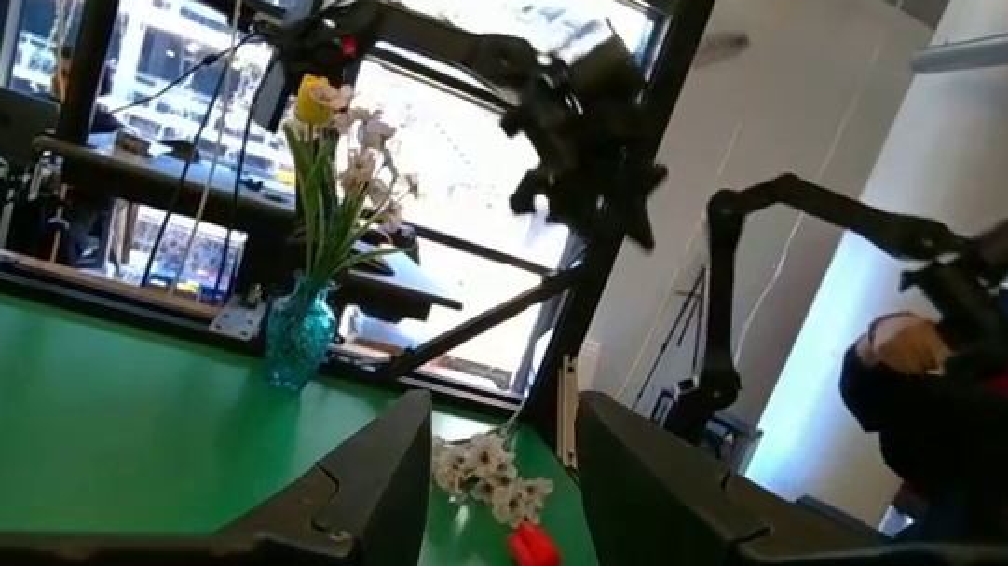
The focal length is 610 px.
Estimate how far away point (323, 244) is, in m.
0.692
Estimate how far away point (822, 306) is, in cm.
319.6
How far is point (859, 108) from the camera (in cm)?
313.7
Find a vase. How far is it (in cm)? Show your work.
Location: (300, 326)
Edges: (301, 276), (301, 386)
Apparent size = 386 - 276 = 110 px
Real size ≈ 13.4 cm
Distance = focal length × real size / apparent size = 610 × 13.4 / 110 = 74.3 cm
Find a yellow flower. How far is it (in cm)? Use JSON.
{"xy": [312, 110], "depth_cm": 66.1}
